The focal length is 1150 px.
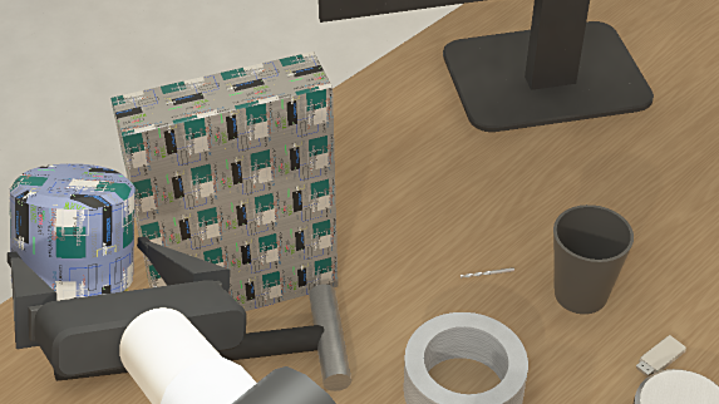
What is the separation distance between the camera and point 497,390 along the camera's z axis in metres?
1.019

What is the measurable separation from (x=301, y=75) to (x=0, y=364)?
41.6 centimetres

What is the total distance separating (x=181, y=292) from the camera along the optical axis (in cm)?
70.8

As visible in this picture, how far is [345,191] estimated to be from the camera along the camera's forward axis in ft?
4.147

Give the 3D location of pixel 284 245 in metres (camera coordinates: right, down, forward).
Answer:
(-0.072, 0.041, 1.096)

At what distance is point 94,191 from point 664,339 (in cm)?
59.3

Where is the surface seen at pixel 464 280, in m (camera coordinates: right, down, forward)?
(0.107, 0.080, 1.173)

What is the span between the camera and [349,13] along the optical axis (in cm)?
126.9

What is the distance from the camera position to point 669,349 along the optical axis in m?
1.102

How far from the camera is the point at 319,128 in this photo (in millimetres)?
1008

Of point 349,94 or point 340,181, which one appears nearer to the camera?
point 340,181

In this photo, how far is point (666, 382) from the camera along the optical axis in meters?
1.042

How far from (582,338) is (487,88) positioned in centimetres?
37.0

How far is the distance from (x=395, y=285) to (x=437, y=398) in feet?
0.593

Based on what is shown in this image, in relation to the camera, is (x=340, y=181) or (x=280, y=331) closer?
(x=280, y=331)

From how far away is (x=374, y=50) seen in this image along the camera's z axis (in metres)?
2.928

